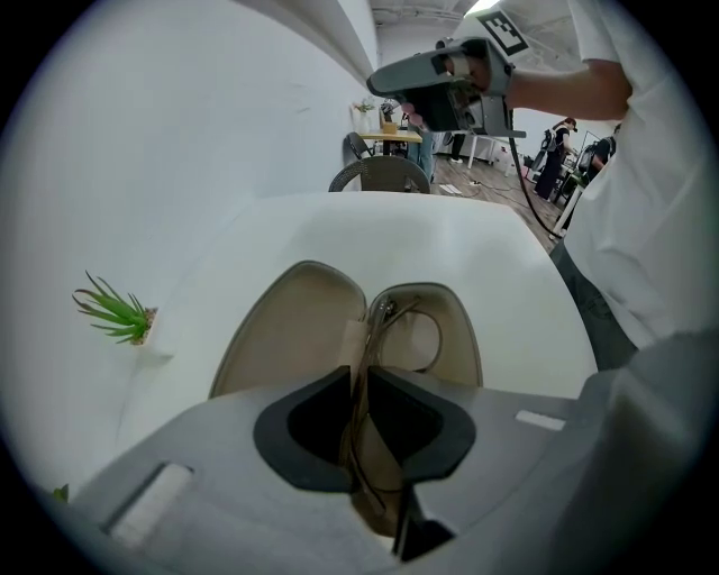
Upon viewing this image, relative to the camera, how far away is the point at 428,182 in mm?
741

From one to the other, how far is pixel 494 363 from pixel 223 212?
1.642 ft

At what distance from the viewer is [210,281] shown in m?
0.214

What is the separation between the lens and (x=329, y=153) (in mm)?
821

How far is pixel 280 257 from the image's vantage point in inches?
8.86

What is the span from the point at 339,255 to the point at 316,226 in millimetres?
85

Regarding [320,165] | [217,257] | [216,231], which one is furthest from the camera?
[320,165]

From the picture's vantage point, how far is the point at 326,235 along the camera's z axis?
24.3cm

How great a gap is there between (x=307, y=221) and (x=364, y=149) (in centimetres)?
135.4

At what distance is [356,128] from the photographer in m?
1.169

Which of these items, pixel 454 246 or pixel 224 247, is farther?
pixel 224 247

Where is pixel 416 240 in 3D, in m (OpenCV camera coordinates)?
(0.077, -0.060, 0.220)

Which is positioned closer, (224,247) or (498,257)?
(498,257)

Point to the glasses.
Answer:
(388, 315)

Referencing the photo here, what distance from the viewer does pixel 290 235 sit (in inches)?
9.96

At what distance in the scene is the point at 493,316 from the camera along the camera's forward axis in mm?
147

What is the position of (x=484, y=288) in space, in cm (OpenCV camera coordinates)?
(14.3, 0.3, 16.8)

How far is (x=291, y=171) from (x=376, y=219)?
0.487m
